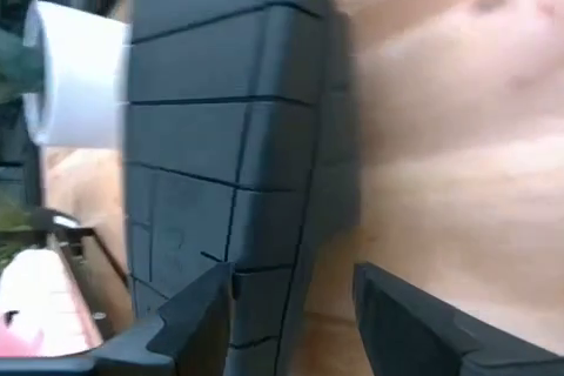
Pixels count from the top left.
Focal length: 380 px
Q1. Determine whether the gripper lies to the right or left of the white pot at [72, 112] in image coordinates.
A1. Right.

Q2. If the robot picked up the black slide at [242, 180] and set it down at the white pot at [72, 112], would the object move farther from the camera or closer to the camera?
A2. Farther.

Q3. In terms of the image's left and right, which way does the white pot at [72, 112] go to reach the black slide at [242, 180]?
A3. Right.

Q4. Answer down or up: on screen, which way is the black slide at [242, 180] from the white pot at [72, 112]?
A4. Down.

